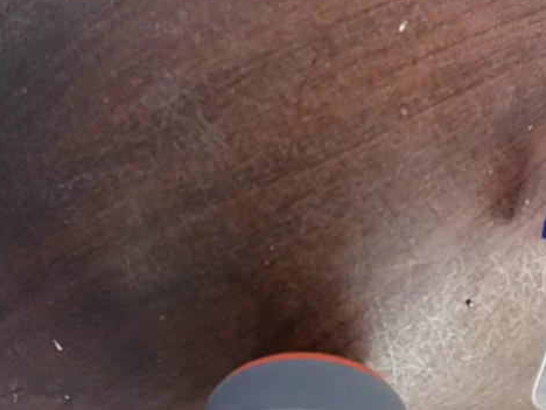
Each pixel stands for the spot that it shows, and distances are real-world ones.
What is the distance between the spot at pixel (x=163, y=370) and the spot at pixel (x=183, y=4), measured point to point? 0.121 m or so.
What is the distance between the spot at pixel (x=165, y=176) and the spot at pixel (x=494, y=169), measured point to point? 0.105 m or so.
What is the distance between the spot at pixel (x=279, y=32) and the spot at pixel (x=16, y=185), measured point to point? 0.104 m or so.
